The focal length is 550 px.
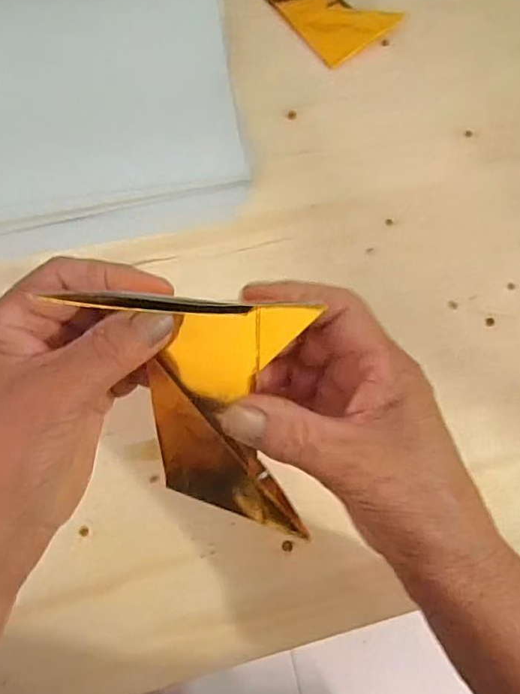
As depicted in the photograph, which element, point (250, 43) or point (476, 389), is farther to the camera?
point (250, 43)

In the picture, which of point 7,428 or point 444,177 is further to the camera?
point 444,177

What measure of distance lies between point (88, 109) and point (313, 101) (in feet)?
0.590

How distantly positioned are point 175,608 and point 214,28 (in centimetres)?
43.5

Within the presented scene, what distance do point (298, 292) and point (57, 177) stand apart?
274 millimetres

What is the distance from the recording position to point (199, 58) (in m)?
0.438

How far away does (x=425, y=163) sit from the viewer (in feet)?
1.403

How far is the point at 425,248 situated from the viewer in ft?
1.347

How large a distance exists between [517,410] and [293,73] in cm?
31.6

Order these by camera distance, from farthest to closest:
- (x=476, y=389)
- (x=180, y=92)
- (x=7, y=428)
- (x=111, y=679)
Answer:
(x=180, y=92), (x=476, y=389), (x=111, y=679), (x=7, y=428)

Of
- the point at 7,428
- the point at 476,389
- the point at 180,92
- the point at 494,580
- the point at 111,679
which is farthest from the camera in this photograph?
the point at 180,92

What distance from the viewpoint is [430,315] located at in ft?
1.314

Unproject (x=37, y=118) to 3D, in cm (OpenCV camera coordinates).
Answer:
(-17.4, -17.8, 41.9)

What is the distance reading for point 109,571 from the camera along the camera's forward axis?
13.62 inches

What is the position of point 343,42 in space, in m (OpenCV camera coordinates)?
(0.069, -0.254, 0.455)

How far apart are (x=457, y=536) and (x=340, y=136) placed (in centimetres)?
32.7

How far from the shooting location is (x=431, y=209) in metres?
0.418

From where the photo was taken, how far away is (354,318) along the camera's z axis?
22.5 cm

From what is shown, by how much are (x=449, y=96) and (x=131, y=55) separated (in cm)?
26.1

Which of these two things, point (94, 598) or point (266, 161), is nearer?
point (94, 598)

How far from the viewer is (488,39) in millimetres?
469

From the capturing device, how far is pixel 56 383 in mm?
196

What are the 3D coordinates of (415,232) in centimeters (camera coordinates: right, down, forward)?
(11.7, -8.6, 41.3)
